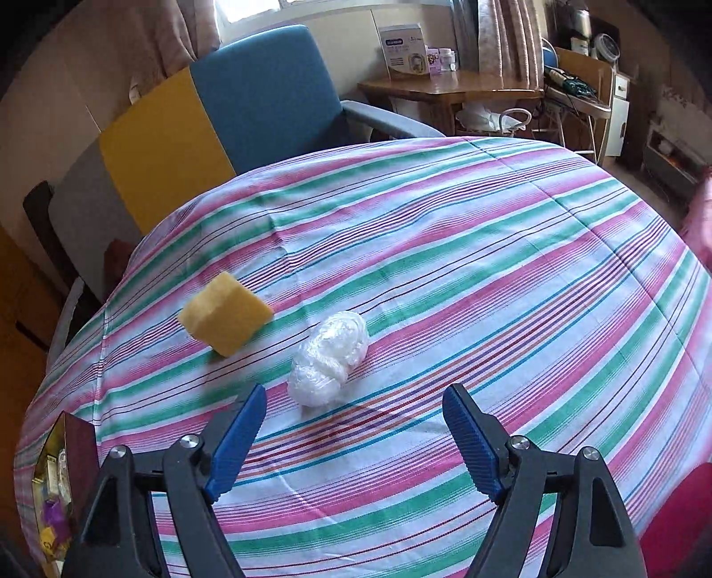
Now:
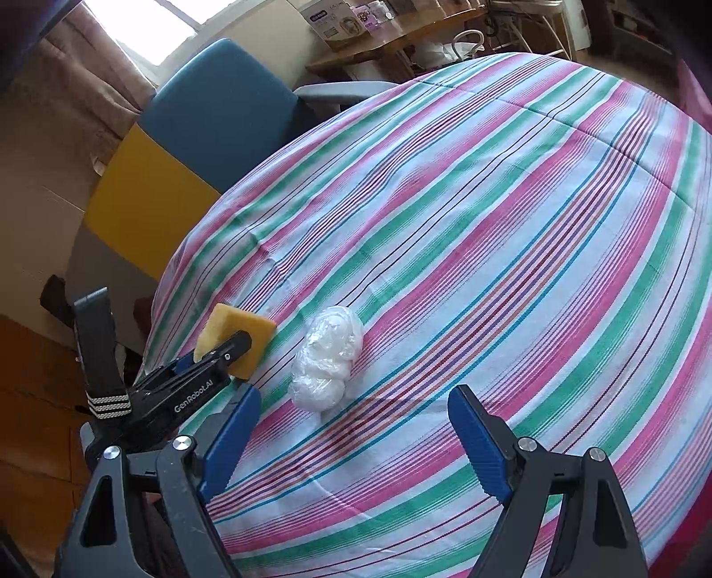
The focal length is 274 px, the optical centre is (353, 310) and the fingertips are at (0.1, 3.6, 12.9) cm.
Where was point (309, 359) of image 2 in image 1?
[319, 352]
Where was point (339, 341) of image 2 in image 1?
[349, 344]
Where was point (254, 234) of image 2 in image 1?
[272, 218]
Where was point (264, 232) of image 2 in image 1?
[282, 220]
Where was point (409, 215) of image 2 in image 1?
[432, 255]
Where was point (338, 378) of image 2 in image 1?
[339, 379]
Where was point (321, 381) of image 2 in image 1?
[324, 377]
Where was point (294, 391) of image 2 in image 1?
[297, 380]
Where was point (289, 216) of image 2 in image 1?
[312, 215]
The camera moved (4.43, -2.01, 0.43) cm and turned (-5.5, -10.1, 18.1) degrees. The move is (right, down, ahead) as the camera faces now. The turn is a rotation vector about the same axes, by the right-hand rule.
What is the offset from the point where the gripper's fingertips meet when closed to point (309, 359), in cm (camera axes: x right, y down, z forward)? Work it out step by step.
Match in image 1: (319, 352)
Lens distortion: small
With the camera's turn undone = (319, 352) rotated by (5.5, 10.1, -18.1) degrees = (377, 326)
Disparity in x = 377 - 309 = 68 px
Pixels from centre = 377 - 353 = 24 px
Depth = (focal length * move right - pixels from centre * move ahead) / disparity = (274 * 4.43 - 24 * 0.43) / 68 = (1213.82 - 10.32) / 68 = 1203.5 / 68 = 17.7 cm
Right of the camera = (x - centre x) * depth / focal length = (309 - 353) * 17.7 / 274 = -2.8 cm
Down from the camera = (y - centre y) * depth / focal length = (359 - 310) * 17.7 / 274 = 3.2 cm
From the fingertips = (right, down, depth) - fingertips = (-2.8, 3.2, 17.7) - (0.1, 3.6, 12.9) = (-2.9, -0.4, 4.8) cm
Is that point where the fingertips would close? no
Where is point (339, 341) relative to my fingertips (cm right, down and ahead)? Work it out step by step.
Match in image 1: (349, 344)
Lens distortion: small
With the camera's turn undone = (349, 344) rotated by (5.5, 10.1, -18.1) degrees = (404, 310)
Disparity in x = 404 - 339 = 65 px
Pixels from centre = 404 - 353 = 51 px
Depth = (focal length * move right - pixels from centre * move ahead) / disparity = (274 * 4.43 - 51 * 0.43) / 65 = (1213.82 - 21.93) / 65 = 1191.89 / 65 = 18.3 cm
Right of the camera = (x - centre x) * depth / focal length = (339 - 353) * 18.3 / 274 = -0.9 cm
Down from the camera = (y - centre y) * depth / focal length = (341 - 310) * 18.3 / 274 = 2.1 cm
From the fingertips = (right, down, depth) - fingertips = (-0.9, 2.1, 18.3) - (0.1, 3.6, 12.9) = (-1.0, -1.5, 5.4) cm
Is that point where the fingertips would close? no
